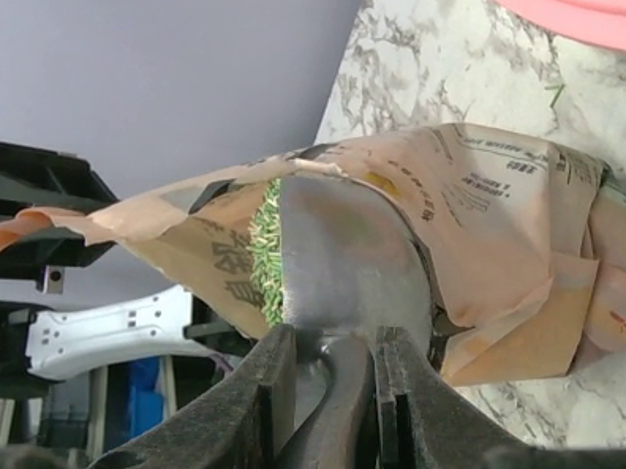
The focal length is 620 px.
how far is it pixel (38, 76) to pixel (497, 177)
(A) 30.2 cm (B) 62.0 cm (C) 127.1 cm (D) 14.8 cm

(B) 62.0 cm

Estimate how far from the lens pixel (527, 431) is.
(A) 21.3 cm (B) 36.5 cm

(B) 36.5 cm

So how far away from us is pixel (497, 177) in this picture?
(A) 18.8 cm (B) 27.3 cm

(B) 27.3 cm

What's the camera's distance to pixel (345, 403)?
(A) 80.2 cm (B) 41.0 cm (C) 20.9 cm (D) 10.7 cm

(D) 10.7 cm

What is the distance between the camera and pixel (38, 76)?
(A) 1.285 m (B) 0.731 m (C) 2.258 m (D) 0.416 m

(B) 0.731 m

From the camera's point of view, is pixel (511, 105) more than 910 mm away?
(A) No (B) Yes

(A) No

